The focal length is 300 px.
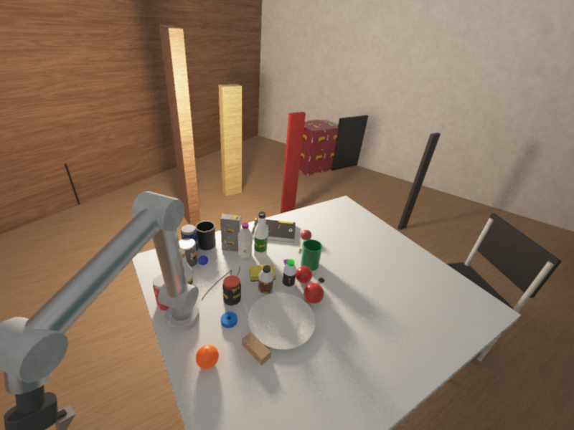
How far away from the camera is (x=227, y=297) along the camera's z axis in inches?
44.25

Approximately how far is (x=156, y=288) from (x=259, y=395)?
1.599ft

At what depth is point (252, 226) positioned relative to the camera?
1.591 m

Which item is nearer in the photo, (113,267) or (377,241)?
(113,267)

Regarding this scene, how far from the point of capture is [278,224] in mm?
1588

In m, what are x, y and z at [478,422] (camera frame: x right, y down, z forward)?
(1.014, 1.102, 1.608)

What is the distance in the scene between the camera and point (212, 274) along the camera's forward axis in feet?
4.214

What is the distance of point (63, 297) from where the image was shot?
60.2 centimetres

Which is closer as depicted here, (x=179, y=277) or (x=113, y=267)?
(x=113, y=267)

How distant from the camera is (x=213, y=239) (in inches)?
55.04

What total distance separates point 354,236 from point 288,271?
0.543m

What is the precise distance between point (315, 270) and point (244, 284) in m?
0.323

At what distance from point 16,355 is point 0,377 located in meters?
1.627

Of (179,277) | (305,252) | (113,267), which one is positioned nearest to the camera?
(113,267)

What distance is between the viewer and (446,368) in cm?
101.2

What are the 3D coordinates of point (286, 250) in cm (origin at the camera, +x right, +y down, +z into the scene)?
(-0.2, 17.0, 145.4)

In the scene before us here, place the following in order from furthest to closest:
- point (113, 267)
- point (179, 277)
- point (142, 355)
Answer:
point (142, 355) > point (179, 277) > point (113, 267)

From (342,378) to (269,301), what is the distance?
37.4 centimetres

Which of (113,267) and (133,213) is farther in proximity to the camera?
(133,213)

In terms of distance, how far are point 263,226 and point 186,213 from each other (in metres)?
1.753

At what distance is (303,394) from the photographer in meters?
0.905

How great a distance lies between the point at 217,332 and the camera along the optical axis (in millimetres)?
1055

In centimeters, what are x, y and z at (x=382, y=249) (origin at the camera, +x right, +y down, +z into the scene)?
(47.8, 17.1, 152.4)
